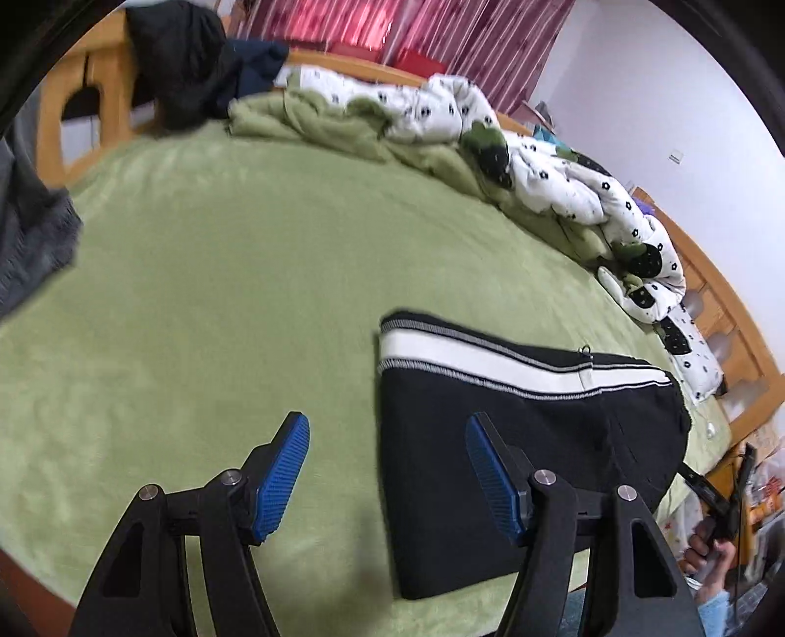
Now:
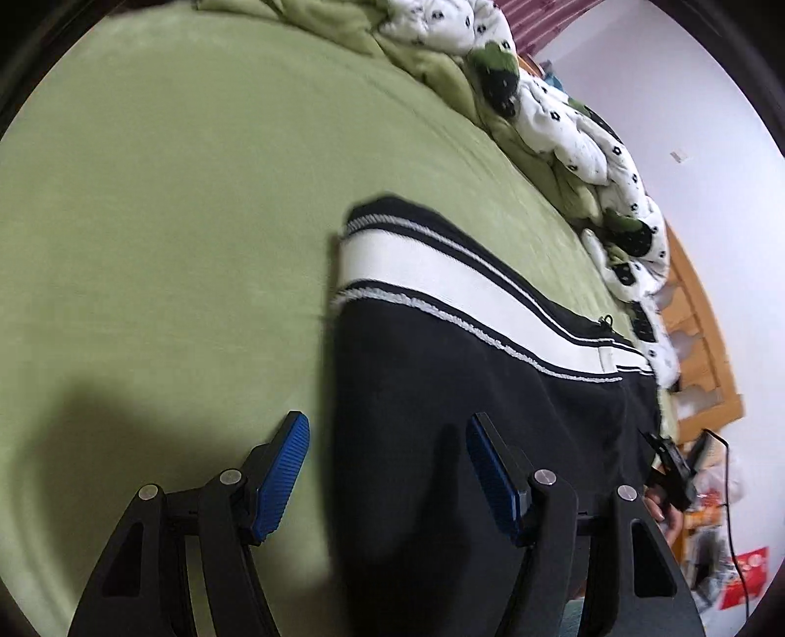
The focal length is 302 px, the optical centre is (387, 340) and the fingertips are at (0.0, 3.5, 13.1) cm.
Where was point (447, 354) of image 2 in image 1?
[440, 396]
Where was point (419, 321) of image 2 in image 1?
[420, 377]
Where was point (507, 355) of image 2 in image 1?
[487, 392]
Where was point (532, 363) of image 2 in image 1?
[512, 392]
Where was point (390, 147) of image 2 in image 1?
[407, 255]
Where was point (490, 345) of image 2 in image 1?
[473, 387]
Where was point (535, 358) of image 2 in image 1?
[514, 388]
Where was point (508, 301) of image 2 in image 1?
[484, 354]
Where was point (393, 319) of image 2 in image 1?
[408, 381]
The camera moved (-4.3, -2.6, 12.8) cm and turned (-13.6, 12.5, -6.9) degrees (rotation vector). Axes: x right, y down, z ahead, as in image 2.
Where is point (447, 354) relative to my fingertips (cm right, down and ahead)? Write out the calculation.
Match in image 1: (440, 396)
Lens distortion: small
Corrected for the turn = (440, 396) rotated by (13.6, -12.5, 6.9) degrees = (370, 325)
Disparity in x = 370 - 447 = -77 px
Pixels from centre = 370 - 387 = -17 px
Depth = (focal length * move right - pixels from centre * move ahead) / disparity = (302 * (-4.3) - (-17) * 12.8) / (-77) = (-1298.6 - (-217.6)) / (-77) = -1081 / (-77) = 14.0 cm
Right of the camera = (x - centre x) * depth / focal length = (447 - 387) * 14.0 / 302 = 2.8 cm
Down from the camera = (y - centre y) * depth / focal length = (354 - 340) * 14.0 / 302 = 0.6 cm
From the fingertips = (right, down, depth) - fingertips = (2.8, 0.6, 14.0) - (0.0, 3.5, 13.1) = (2.8, -2.9, 0.9) cm
If I closed now, would that point be between the fingertips? no
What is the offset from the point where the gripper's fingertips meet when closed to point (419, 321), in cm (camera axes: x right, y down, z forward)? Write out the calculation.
Match in image 1: (420, 377)
Lens distortion: small
Corrected for the turn = (420, 377) rotated by (13.6, -12.5, 6.9) degrees = (353, 305)
Disparity in x = 353 - 419 = -66 px
Pixels from centre = 353 - 387 = -34 px
Depth = (focal length * move right - pixels from centre * move ahead) / disparity = (302 * (-4.3) - (-34) * 12.8) / (-66) = (-1298.6 - (-435.2)) / (-66) = -863.4 / (-66) = 13.1 cm
Right of the camera = (x - centre x) * depth / focal length = (419 - 387) * 13.1 / 302 = 1.4 cm
Down from the camera = (y - centre y) * depth / focal length = (321 - 340) * 13.1 / 302 = -0.8 cm
From the fingertips = (right, down, depth) - fingertips = (1.4, -0.8, 13.1) - (0.0, 3.5, 13.1) = (1.4, -4.3, 0.0) cm
If I closed now, would that point be between the fingertips? no
